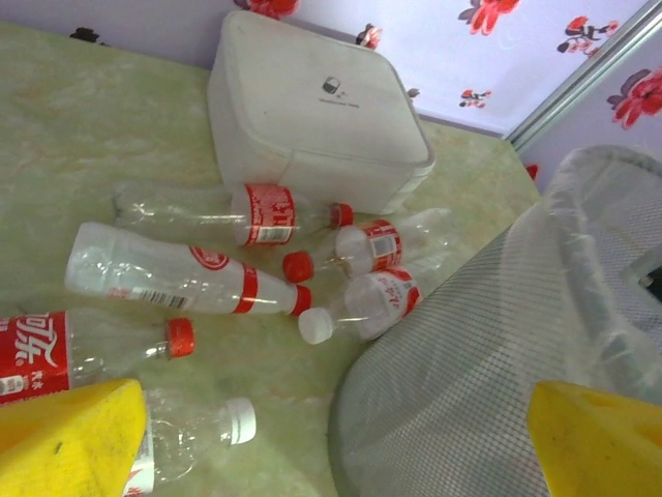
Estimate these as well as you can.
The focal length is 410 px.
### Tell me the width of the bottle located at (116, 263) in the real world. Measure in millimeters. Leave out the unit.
51

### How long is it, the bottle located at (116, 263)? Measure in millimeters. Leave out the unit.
197

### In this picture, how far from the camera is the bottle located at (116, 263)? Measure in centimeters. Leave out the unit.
30.1

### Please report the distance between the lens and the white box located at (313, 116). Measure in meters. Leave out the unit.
0.445

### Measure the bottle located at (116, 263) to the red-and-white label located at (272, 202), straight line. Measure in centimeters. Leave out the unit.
15.0

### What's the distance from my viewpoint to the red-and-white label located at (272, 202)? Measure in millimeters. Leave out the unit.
395

